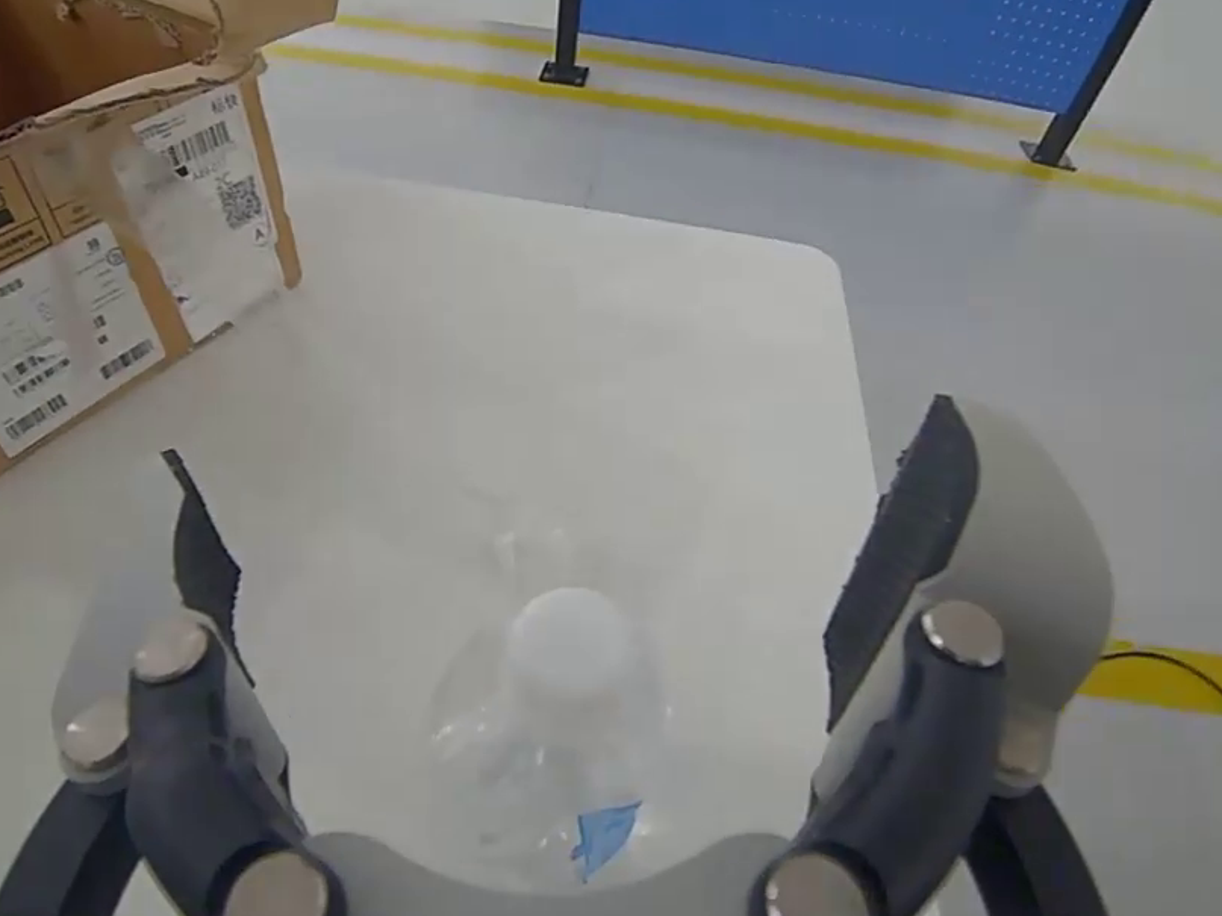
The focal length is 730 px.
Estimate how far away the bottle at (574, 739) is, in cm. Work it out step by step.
True size ~ 9.9 cm
Edges: (432, 739), (663, 739)
Size in the image = 663 - 432 = 231 px
Depth = focal length * true size / size in the image = 730 * 9.9 / 231 = 31.3 cm
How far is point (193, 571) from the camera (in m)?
0.093
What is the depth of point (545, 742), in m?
0.308
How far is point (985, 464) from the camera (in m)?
0.083
